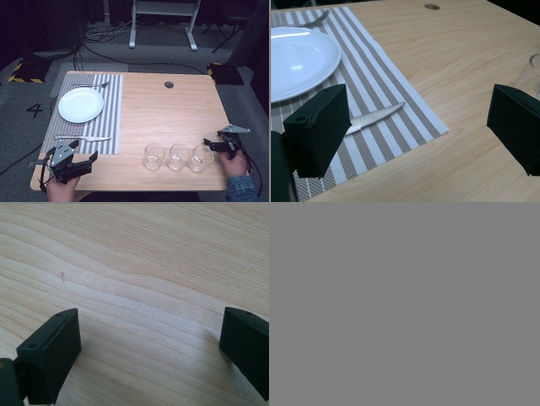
### Compare the depth of the striped placemat at <369, 79> and pixel <496, 149>; which is closer to the camera?
pixel <496, 149>

### What distance is there between the white plate at <277, 63> and the striped placemat at <369, 79>?
15.9 cm

### The white plate at <277, 63> further away than the knife at <375, 116>? (Y/N)
Y

### Give me the range from the camera to pixel <489, 80>.
33.5 cm

### Which is nearest the camera out of pixel <515, 70> and pixel <364, 130>?
pixel <364, 130>

### Figure out the depth difference between pixel <389, 14> and the closer pixel <373, 88>
20.3 cm

### Find the depth of pixel <316, 100>.
8.2 cm

